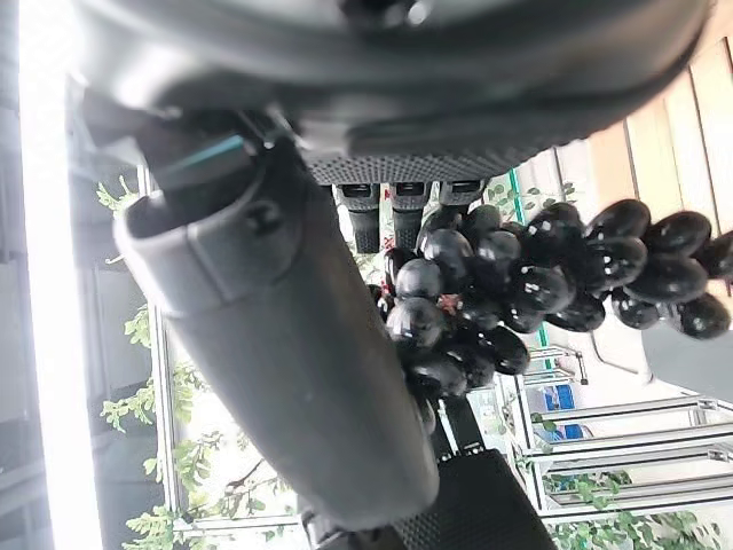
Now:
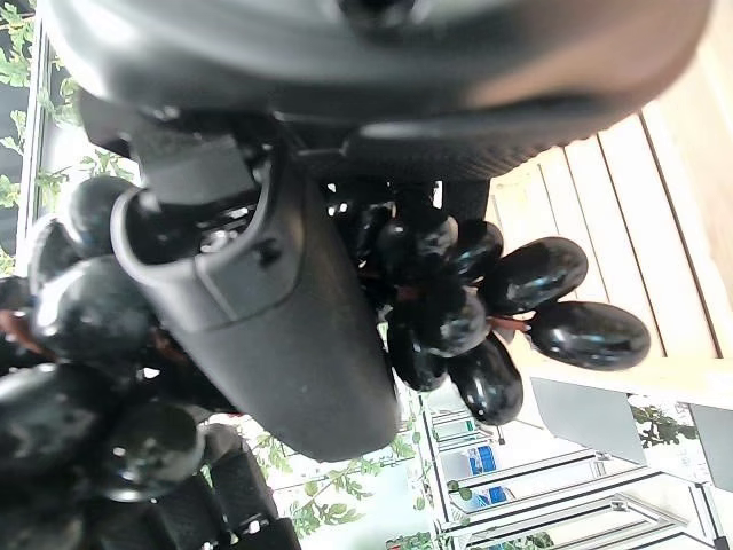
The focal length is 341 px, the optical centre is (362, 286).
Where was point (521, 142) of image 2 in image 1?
on the gripper
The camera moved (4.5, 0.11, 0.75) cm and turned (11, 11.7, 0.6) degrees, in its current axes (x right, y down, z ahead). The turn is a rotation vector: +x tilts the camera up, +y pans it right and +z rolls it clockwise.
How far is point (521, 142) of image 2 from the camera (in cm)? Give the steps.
In image 1: it moves with the camera, so can't triangulate
Depth by eye ≈ 5.9 cm
